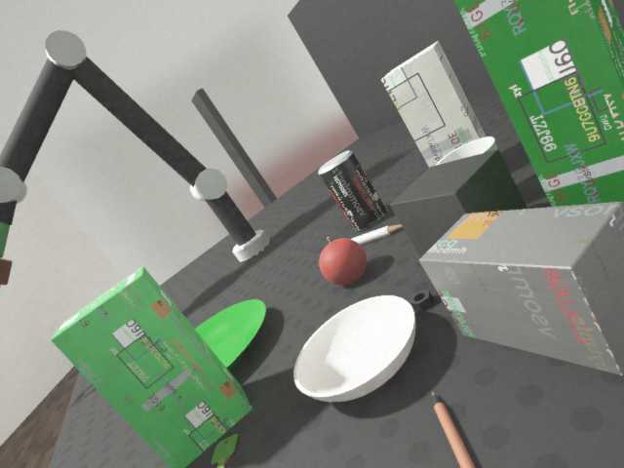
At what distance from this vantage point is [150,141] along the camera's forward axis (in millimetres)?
883

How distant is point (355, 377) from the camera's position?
1.193ft

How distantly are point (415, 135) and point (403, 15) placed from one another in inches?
29.31

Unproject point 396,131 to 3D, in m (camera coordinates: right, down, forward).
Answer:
(0.266, -0.325, 1.315)

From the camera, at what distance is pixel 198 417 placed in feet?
1.317

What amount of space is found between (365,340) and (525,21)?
0.288 meters

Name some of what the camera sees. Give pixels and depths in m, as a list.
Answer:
- can (353,191): 0.658 m
- box (538,281): 0.237 m

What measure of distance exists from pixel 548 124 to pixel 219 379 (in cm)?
35.1

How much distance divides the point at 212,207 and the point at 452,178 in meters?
0.673

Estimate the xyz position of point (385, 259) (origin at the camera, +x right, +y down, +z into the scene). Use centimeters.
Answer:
(9.6, 3.4, 54.5)

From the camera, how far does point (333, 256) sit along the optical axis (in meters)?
0.516

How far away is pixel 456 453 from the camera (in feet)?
0.802

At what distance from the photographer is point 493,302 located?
0.281m

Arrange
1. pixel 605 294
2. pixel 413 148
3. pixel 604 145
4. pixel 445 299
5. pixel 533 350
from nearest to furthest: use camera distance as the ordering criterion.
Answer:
pixel 605 294, pixel 604 145, pixel 533 350, pixel 445 299, pixel 413 148

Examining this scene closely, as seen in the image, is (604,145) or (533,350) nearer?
(604,145)

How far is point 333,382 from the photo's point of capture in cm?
37.4

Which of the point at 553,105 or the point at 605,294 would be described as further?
the point at 553,105

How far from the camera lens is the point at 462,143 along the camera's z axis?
55.0cm
